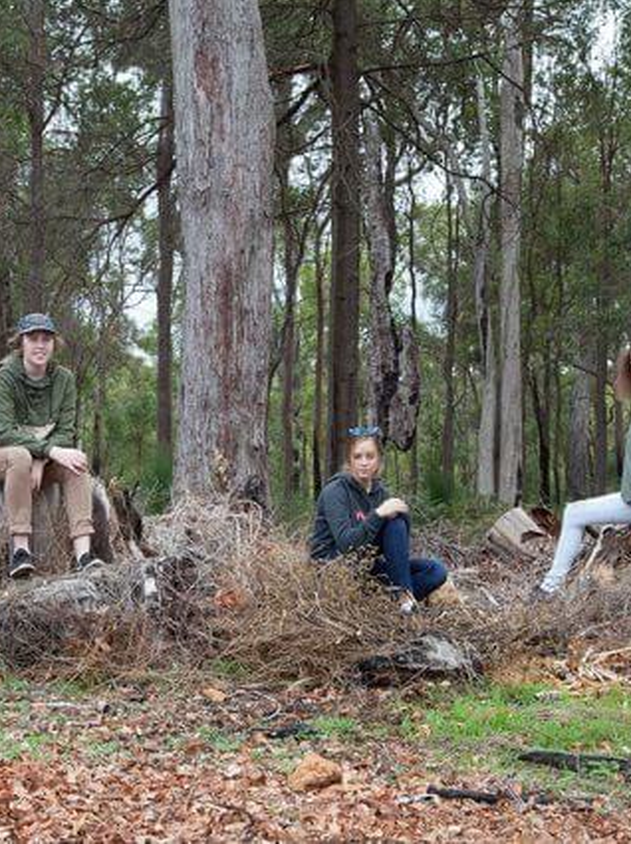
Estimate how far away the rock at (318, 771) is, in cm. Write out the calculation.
Edges: (288, 776), (343, 776)
Actual span ≈ 18.8 cm
Apparent span = 343 - 288 = 55 px
Focal length ≈ 1280 px
Distance = focal length × actual span / apparent span = 1280 × 18.8 / 55 = 437.5 cm
